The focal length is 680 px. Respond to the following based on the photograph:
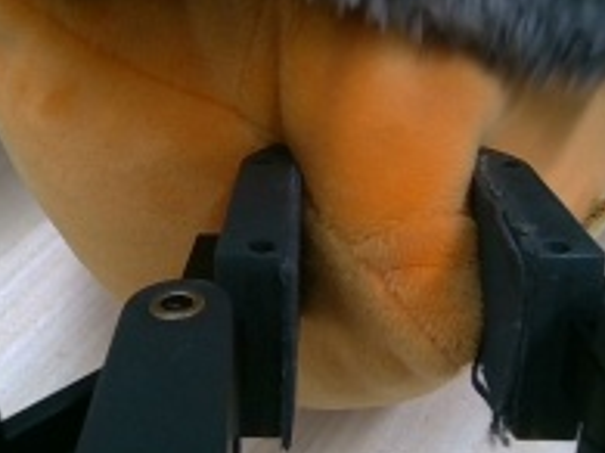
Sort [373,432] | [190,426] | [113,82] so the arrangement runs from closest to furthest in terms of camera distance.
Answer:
[190,426], [113,82], [373,432]

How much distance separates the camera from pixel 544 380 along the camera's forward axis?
0.076 metres

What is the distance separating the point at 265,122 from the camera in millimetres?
98

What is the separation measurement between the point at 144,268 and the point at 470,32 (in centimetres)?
6.5

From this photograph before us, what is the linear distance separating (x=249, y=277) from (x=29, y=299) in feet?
0.379

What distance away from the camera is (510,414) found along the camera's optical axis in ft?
0.260

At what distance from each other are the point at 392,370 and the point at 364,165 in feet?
0.095

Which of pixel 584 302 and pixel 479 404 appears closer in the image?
pixel 584 302

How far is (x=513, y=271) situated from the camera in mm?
76

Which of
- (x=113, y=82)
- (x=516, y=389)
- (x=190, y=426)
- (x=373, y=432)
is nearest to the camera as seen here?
(x=190, y=426)

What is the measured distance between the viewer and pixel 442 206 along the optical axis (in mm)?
89

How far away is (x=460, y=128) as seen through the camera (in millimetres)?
88

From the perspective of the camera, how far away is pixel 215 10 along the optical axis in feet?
0.301

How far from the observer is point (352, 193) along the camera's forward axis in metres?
0.089

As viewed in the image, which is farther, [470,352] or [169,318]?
[470,352]

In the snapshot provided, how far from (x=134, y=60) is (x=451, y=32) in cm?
4.6

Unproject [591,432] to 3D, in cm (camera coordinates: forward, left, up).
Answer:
(7.2, -3.0, -2.2)

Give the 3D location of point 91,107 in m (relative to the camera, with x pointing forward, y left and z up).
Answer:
(0.099, 0.031, 0.018)

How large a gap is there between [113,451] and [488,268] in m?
0.052

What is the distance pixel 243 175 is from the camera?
9.2cm

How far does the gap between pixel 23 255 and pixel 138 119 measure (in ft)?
0.311

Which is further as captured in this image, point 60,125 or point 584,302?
point 60,125

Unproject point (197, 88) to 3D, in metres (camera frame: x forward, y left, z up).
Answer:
(0.098, 0.015, 0.020)
